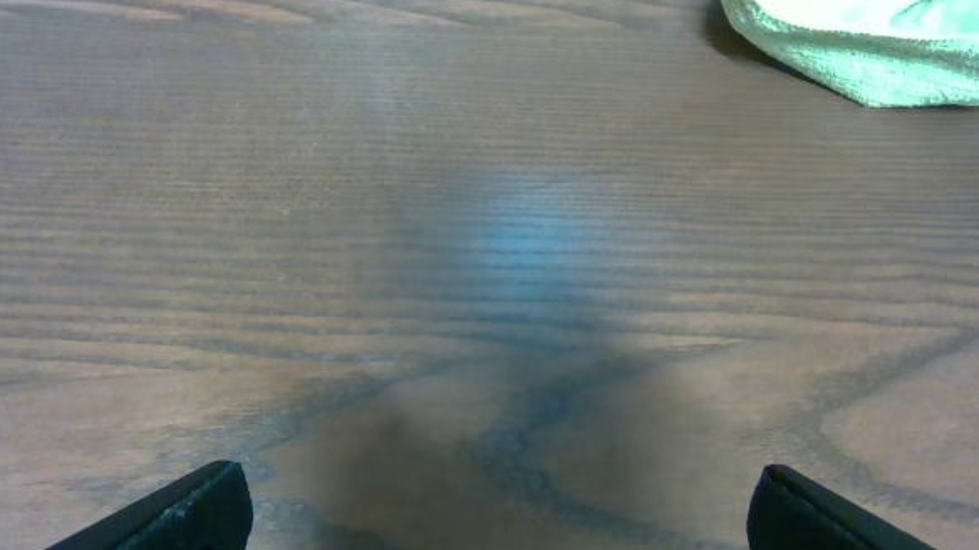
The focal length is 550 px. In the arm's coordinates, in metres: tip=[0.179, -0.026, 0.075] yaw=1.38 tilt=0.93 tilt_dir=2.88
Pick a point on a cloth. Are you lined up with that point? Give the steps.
Cloth: at (902, 51)
Spot straight below the gripper: (466, 528)
Offset right in the image ≈ 0.218 m
Offset up in the image ≈ 0.230 m
Image right, in the arm's axes = (cos(yaw), sin(yaw)) = (cos(1.38), sin(1.38)) = (0.190, 0.982)
Image up, in the arm's axes = (-sin(yaw), cos(yaw)) = (-0.982, 0.190)
Move = offset right × image right + offset up × image up = 0.218 × (0.190, 0.982) + 0.230 × (-0.982, 0.190) = (-0.184, 0.258) m
Goal = tip + move = (0.179, -0.026) + (-0.184, 0.258) = (-0.005, 0.232) m
Length of the move = √((-0.184)² + 0.258²) = 0.317 m
Lined up (within 0.02 m)? 0.317 ≥ 0.02, so no
